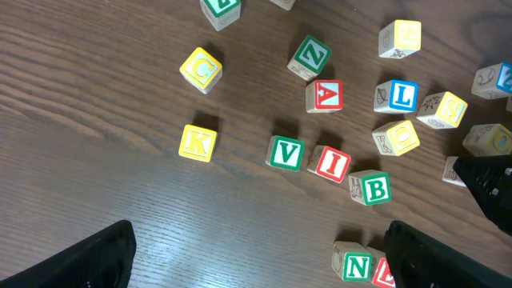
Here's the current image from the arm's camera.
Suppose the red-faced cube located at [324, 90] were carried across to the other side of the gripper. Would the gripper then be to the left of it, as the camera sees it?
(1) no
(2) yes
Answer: (1)
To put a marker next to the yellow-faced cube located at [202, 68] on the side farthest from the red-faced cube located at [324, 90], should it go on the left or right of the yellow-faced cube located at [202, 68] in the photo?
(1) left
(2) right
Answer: (1)
